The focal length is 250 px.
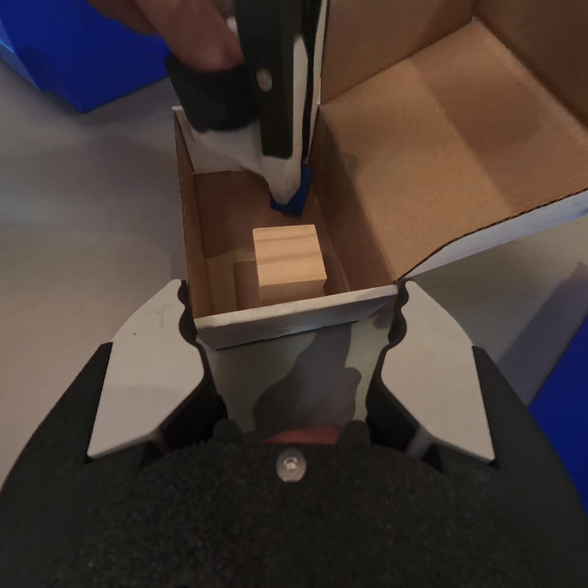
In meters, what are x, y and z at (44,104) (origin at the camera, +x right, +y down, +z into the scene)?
(-0.226, -0.172, 0.224)

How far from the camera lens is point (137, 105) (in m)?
0.237

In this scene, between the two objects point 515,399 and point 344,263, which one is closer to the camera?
point 515,399

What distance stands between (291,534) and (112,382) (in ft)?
0.197

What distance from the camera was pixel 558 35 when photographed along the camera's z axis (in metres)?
0.117

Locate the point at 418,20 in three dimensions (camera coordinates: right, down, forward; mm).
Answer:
(75, -164, 148)

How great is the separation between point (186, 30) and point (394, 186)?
115mm

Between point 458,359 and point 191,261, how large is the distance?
0.432ft

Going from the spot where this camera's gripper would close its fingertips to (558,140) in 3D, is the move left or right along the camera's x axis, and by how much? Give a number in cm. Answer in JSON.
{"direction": "right", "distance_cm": 12.7}

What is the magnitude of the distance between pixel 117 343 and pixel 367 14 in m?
0.212

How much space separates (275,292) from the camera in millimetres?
142

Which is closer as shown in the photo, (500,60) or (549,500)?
(549,500)

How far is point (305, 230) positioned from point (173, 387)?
113mm

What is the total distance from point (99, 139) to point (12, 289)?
5.65 inches

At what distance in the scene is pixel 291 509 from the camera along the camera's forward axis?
4.3 cm

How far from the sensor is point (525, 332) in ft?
0.617

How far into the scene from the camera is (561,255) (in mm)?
223

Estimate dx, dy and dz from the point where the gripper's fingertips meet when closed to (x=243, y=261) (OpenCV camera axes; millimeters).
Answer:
(-36, -14, 39)

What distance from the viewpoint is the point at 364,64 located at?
0.530 feet

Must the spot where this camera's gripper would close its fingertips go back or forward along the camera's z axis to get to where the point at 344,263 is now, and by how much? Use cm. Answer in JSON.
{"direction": "forward", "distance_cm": 3.7}

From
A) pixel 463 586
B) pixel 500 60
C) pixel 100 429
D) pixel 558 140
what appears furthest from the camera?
pixel 500 60

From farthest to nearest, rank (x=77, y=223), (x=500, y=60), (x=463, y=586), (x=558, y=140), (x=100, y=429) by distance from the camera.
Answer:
(x=77, y=223) > (x=500, y=60) > (x=558, y=140) > (x=100, y=429) > (x=463, y=586)

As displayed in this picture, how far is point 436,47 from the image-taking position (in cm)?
15.7

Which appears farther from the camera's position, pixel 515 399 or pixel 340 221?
pixel 340 221

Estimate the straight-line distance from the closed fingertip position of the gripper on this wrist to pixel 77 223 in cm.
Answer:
16.8

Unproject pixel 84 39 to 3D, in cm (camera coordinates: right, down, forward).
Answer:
(-16.3, -19.8, 19.2)

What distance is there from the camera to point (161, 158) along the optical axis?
215 millimetres
